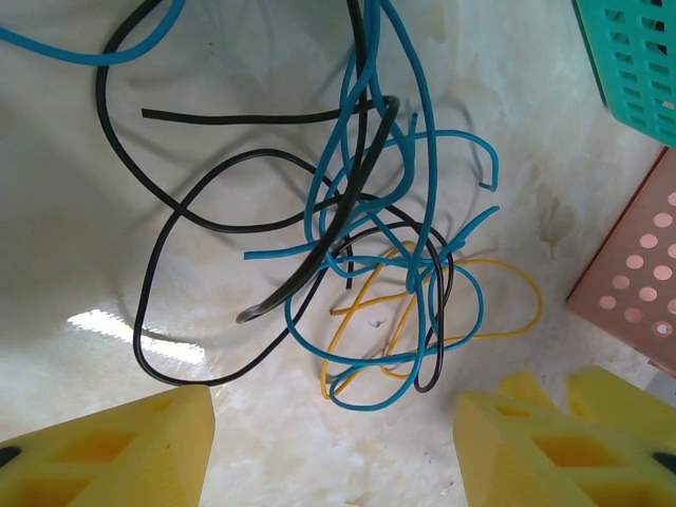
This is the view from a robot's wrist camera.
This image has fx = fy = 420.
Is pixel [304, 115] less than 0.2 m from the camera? Yes
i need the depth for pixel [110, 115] 0.088 m
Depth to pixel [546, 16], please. 0.151 m
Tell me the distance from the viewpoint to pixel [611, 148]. 0.224 m
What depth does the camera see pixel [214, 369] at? 0.134 m
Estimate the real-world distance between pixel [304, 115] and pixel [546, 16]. 0.108 m
